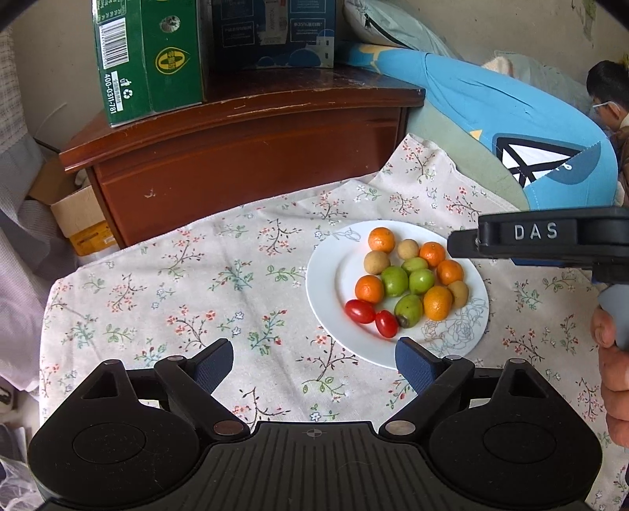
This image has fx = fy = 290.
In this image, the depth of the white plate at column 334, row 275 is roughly 0.315 metres.
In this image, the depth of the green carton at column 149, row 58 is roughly 0.203 metres.
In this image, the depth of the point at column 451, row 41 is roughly 0.644 metres.
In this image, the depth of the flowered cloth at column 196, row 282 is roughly 0.312 metres.
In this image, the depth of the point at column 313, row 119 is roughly 0.345 metres.
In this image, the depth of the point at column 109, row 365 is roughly 0.080 metres.
